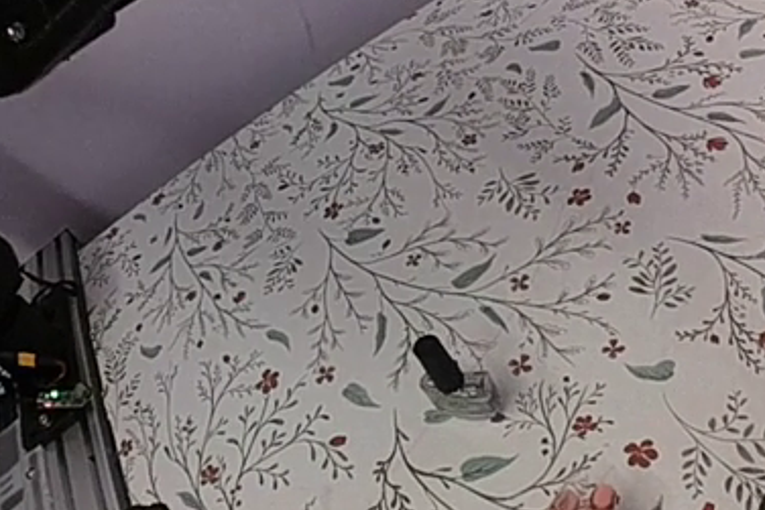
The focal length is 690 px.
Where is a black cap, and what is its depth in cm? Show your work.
Position in the image: (442, 370)
Opposite edges: (421, 337), (457, 391)
Span in the image = √((457 - 421)² + (391 - 337)²) = 65 px
Real span ≈ 3.5 cm
Distance from the camera = focal length × real span / span in the image = 690 × 3.5 / 65 = 37.2 cm
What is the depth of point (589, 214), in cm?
45.9
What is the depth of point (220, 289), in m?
0.542
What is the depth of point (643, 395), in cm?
34.8
